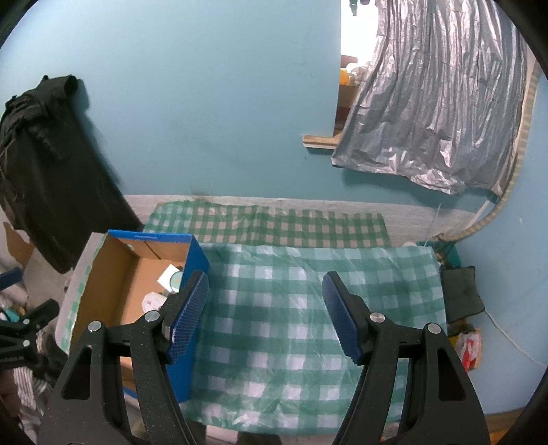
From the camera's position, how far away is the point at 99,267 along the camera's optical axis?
33.9 centimetres

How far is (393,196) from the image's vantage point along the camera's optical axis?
819mm

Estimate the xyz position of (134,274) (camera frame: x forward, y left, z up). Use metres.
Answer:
(0.428, 0.316, -0.126)

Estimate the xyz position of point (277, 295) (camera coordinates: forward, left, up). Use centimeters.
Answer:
(39.5, -2.4, -14.2)

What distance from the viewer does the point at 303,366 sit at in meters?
0.30

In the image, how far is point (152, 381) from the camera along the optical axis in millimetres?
43

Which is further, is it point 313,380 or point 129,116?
point 129,116

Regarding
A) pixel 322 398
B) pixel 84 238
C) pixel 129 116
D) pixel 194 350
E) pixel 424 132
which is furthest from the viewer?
pixel 84 238

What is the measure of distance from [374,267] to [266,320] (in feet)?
0.82

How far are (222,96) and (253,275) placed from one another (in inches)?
21.58

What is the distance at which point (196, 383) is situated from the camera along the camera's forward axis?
0.29 meters

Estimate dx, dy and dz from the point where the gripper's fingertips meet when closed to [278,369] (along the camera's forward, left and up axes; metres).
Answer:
(0.174, -0.022, -0.221)

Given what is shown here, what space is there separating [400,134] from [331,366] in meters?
0.69

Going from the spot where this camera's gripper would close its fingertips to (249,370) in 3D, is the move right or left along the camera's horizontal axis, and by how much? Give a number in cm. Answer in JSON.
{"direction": "left", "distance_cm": 2.9}

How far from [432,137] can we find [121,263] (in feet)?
3.20

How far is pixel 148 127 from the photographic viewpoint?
684mm

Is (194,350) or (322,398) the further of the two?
(194,350)

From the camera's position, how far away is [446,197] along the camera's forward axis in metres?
0.75

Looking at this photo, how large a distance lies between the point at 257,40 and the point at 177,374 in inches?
30.52

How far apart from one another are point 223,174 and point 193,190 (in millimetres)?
202

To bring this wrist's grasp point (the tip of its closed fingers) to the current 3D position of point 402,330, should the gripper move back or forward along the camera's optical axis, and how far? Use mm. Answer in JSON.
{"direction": "back", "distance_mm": 63}

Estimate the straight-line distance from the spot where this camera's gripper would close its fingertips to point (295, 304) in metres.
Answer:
0.28

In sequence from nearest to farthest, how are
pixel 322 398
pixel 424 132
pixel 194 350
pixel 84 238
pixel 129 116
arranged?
1. pixel 322 398
2. pixel 194 350
3. pixel 424 132
4. pixel 129 116
5. pixel 84 238

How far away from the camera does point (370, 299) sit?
1.204ft

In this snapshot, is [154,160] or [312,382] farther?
[154,160]

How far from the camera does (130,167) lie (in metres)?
0.86

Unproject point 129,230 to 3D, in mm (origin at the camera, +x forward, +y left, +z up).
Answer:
(1119, 844, -51)
